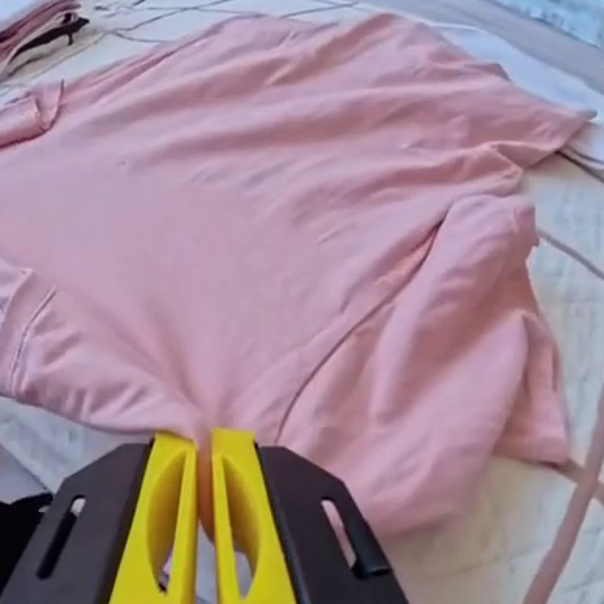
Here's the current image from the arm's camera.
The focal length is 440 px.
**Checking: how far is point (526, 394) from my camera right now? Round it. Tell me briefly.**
Maybe 26 cm.

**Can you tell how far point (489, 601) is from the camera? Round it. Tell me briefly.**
It's about 19 cm away.

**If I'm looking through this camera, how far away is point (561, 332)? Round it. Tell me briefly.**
Roughly 31 cm from the viewpoint.

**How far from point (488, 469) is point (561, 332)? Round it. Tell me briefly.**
About 14 cm apart.

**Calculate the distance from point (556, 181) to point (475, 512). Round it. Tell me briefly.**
Roughly 41 cm.

